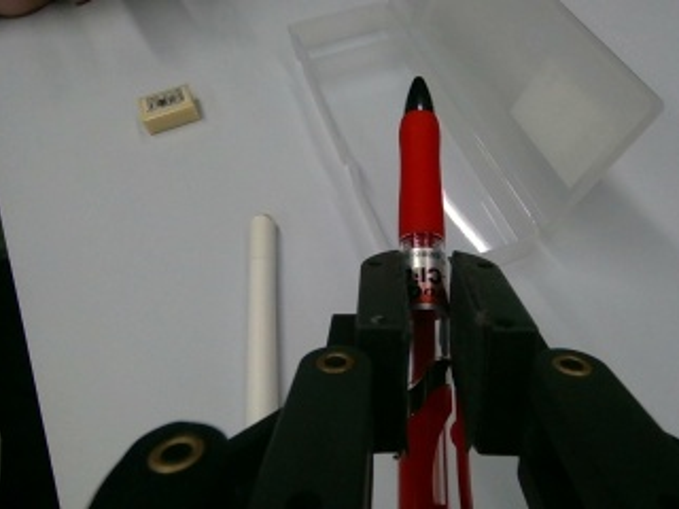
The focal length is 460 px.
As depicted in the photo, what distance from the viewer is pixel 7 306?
13.71 inches

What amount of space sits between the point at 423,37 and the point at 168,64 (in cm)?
18.1

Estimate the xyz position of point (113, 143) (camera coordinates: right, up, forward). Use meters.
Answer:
(-0.141, 0.070, 0.302)

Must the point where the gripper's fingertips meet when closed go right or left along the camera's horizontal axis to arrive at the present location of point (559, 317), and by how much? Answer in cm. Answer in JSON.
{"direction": "right", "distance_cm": 8.3}

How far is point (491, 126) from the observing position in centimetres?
24.8

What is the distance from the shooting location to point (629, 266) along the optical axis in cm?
21.3

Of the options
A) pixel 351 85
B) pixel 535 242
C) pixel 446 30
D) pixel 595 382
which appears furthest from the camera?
pixel 351 85

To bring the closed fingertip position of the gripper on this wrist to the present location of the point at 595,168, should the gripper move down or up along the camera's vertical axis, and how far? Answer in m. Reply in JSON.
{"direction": "up", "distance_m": 0.042}

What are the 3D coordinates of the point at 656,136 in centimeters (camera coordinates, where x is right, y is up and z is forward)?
(18.5, 6.9, 25.3)

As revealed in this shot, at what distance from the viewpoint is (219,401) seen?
20.6cm

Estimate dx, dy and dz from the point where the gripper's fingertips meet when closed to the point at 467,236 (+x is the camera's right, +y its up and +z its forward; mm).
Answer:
(48, 16, 122)

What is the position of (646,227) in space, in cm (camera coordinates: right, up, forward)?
(15.7, 1.4, 22.3)

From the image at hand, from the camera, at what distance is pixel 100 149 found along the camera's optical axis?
0.300 metres

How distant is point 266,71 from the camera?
32.3cm

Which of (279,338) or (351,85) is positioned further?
(351,85)

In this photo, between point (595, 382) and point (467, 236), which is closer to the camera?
point (595, 382)

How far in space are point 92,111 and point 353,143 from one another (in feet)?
0.591

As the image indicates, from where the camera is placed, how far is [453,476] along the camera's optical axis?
0.081m

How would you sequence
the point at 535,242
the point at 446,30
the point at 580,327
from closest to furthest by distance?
the point at 580,327 < the point at 535,242 < the point at 446,30

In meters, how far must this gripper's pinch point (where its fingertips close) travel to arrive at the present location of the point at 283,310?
0.124

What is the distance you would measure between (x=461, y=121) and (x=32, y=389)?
0.320 m

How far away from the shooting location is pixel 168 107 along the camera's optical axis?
0.294 m

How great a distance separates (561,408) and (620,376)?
0.164 meters

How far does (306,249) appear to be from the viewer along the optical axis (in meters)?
0.242

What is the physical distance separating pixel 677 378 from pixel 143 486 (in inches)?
8.37

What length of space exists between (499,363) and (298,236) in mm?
187

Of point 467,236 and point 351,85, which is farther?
point 351,85
